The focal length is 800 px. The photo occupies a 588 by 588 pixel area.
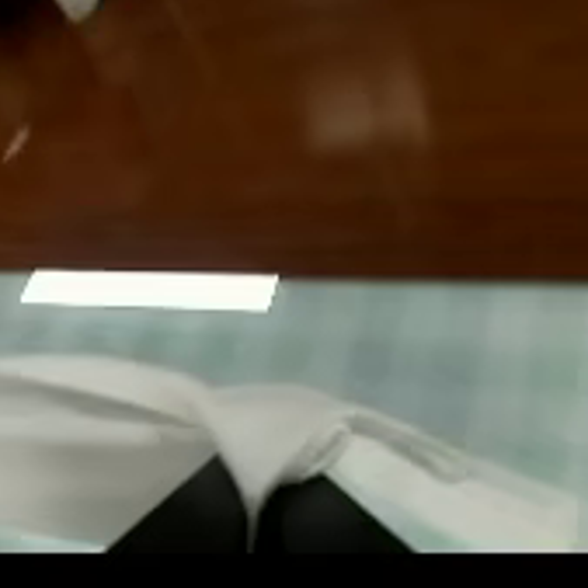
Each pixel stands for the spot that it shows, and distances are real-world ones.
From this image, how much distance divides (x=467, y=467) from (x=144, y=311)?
1.185 feet

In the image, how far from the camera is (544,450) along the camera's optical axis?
61.3 cm

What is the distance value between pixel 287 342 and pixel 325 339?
37mm

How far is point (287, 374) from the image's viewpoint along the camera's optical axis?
71.6 centimetres

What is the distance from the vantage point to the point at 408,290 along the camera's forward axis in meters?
0.723

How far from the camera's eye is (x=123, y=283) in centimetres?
84.3

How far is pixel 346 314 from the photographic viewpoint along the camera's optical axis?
2.397 feet

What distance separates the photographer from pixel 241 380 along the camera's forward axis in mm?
727

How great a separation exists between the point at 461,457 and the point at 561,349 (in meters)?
0.121

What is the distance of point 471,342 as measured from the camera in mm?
679

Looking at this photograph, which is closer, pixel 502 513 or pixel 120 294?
pixel 502 513

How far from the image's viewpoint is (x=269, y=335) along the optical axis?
74.4cm

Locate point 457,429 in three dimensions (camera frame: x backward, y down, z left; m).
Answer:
(-0.642, 0.108, -0.130)

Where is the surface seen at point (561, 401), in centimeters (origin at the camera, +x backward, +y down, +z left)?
(-63.1, 8.4, -20.7)

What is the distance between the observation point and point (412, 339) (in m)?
0.697

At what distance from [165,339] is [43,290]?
18.7 cm

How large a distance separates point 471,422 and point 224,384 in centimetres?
22.5

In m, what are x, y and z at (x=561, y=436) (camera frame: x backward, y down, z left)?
(-0.615, 0.108, -0.202)

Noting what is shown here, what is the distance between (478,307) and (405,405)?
0.354 feet
